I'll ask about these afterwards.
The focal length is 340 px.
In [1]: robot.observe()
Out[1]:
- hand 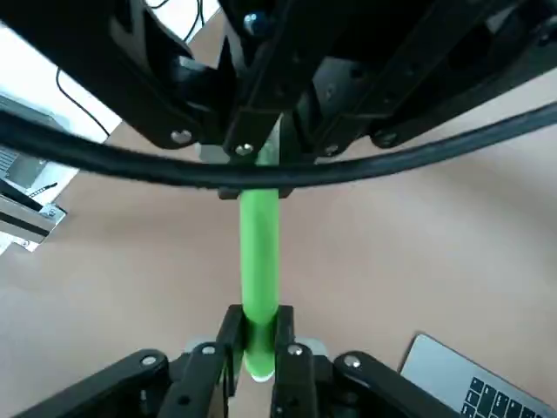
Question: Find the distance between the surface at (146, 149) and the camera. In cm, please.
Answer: roughly 58.7 cm

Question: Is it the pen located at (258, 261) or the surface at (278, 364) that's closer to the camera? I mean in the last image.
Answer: the surface at (278, 364)

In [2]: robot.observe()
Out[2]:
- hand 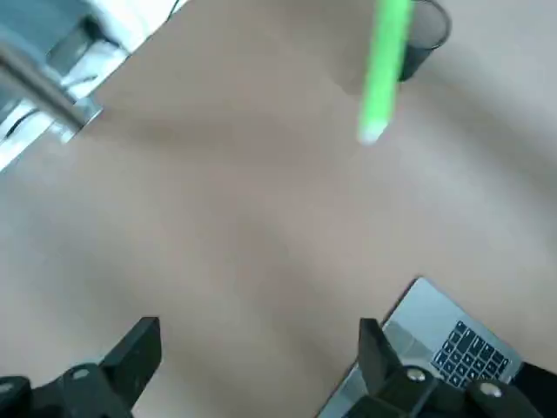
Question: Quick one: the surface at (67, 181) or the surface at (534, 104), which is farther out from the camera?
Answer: the surface at (534, 104)

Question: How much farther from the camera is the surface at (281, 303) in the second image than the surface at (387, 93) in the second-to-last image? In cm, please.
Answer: 44.8 cm

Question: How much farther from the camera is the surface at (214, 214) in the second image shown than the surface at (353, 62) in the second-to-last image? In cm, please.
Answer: 46.6 cm

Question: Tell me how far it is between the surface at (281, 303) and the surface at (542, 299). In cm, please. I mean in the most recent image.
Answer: roughly 43.6 cm

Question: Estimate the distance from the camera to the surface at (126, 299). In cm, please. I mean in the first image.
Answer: roughly 50.8 cm

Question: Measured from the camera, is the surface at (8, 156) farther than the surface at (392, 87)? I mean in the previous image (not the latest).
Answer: yes

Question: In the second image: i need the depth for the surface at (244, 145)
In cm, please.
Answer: roughly 55.6 cm

